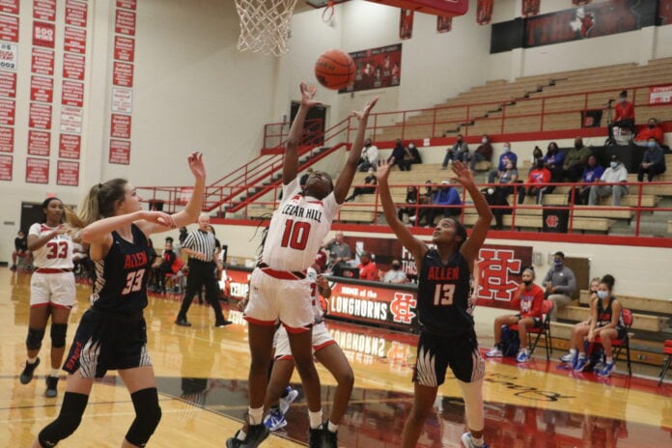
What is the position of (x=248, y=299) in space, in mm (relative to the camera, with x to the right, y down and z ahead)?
(-647, 561, 5711)

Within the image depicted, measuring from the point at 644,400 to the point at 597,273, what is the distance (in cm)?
512

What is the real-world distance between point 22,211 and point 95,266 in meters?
22.9

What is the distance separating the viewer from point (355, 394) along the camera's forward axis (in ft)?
27.8

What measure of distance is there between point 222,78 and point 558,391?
2205 cm

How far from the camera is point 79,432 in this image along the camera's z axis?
245 inches

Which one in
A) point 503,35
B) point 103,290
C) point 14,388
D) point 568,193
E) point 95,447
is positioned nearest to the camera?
point 103,290

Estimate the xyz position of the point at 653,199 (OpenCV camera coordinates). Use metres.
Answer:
(6.48, -0.50, 15.76)

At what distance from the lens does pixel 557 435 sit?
709cm

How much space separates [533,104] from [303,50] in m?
10.2

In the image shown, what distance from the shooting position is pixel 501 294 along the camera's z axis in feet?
49.7

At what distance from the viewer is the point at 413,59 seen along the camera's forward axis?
28234mm

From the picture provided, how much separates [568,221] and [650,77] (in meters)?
8.71

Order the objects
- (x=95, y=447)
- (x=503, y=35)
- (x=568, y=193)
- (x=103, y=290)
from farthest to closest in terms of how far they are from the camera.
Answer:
1. (x=503, y=35)
2. (x=568, y=193)
3. (x=95, y=447)
4. (x=103, y=290)

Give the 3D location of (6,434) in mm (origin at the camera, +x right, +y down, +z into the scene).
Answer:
(-2563, 1632, 5992)

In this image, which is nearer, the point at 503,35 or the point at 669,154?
the point at 669,154

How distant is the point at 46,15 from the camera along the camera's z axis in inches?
1003

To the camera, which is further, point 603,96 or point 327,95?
point 327,95

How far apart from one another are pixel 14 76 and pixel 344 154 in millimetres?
11338

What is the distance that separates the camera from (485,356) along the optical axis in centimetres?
1221

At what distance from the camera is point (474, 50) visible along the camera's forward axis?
28875 mm

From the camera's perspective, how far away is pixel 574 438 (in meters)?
7.02

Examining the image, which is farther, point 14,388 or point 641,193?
point 641,193
